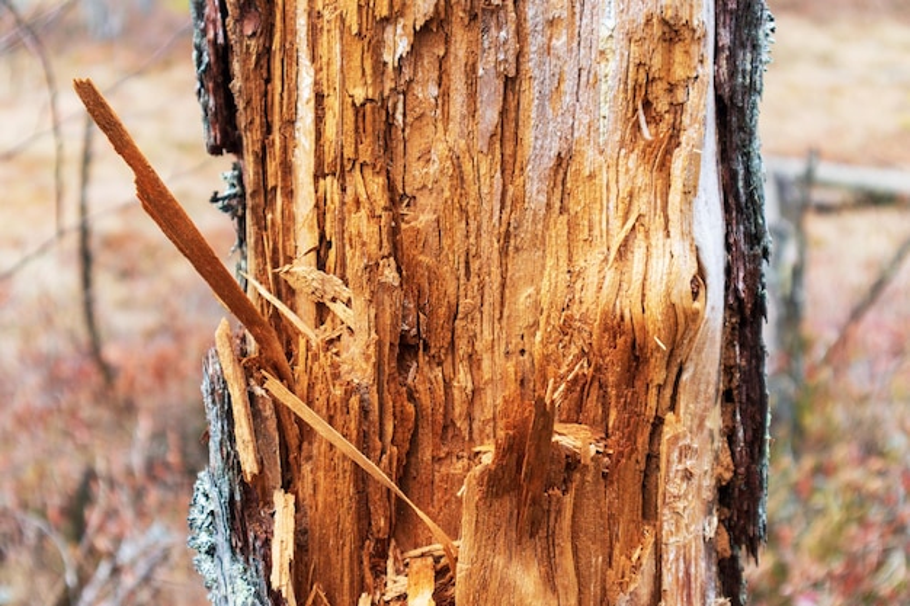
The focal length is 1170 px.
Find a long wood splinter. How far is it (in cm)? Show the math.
Pixel: (183, 230)
Edges: (76, 82), (291, 384)
Apparent size = sqrt((291 - 76)^2 + (384 - 82)^2) = 371 px
Real size ≈ 19.8 cm
Distance = focal length * real size / apparent size = 1170 * 19.8 / 371 = 62.4 cm
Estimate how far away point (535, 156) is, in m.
0.629
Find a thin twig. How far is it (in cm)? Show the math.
Pixel: (87, 256)
Edges: (87, 116), (108, 387)
Apparent size = sqrt((108 - 87)^2 + (387 - 116)^2) = 272 px
Real size ≈ 38.4 cm
Distance = focal length * real size / apparent size = 1170 * 38.4 / 272 = 165.2 cm
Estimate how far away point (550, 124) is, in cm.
62.7
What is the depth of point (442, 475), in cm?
64.3
